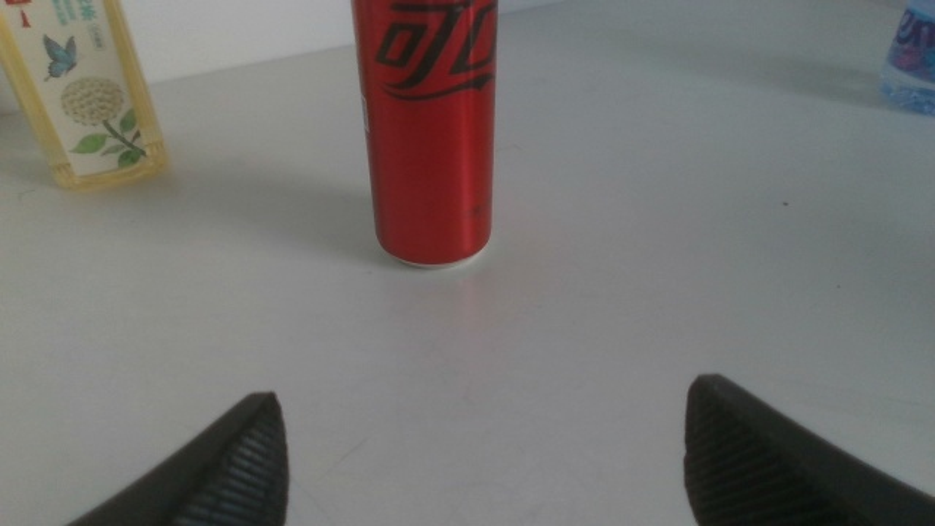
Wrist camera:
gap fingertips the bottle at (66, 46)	32cm
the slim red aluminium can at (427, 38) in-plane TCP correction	Left: 2cm / up: 6cm
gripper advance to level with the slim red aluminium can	15cm
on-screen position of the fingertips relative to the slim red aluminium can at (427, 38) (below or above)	Below
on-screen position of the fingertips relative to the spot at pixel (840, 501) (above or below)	Above
